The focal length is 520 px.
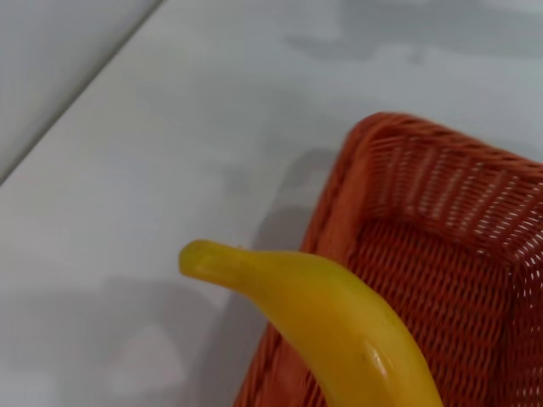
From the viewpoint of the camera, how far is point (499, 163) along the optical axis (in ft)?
1.234

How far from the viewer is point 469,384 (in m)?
0.402

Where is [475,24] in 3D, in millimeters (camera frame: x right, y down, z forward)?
(246, -214, 614)

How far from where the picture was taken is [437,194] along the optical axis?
16.98 inches

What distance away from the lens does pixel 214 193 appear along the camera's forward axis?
49.5 centimetres

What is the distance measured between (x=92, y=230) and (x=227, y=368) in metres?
0.176

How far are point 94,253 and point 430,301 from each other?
292 mm

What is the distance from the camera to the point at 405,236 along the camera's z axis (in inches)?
18.10

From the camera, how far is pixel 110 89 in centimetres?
55.6

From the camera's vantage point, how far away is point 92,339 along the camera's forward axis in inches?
16.65

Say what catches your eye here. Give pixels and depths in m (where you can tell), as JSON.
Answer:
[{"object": "basket", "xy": [441, 247], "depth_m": 0.456}, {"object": "banana", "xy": [340, 319]}]

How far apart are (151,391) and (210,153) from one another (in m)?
0.230

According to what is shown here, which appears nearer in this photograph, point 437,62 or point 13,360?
point 13,360

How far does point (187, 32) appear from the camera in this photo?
598mm

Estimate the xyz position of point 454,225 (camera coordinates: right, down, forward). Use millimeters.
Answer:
(162, 17, 448)

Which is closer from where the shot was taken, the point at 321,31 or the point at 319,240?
the point at 319,240

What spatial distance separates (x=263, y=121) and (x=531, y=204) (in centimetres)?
26.4
